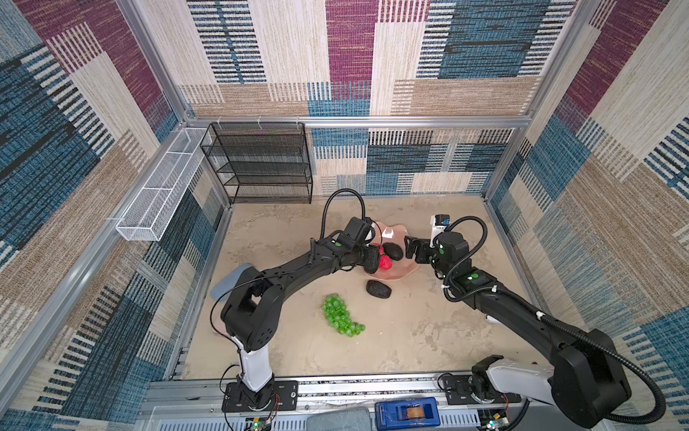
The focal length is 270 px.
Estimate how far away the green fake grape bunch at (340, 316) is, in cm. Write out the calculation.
Opposite edges: (325, 298), (355, 335)
True span ≈ 14.3 cm
Span in the image = sqrt((355 - 325)^2 + (335 - 298)^2) = 48 px
Distance = focal length * true span / span in the image = 270 * 14.3 / 48 = 80.4 cm
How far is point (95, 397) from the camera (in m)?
0.610
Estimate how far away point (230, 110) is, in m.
0.942
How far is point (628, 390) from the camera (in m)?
0.427
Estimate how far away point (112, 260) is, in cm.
66.3
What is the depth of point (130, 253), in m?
0.717
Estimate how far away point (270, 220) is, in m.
1.169
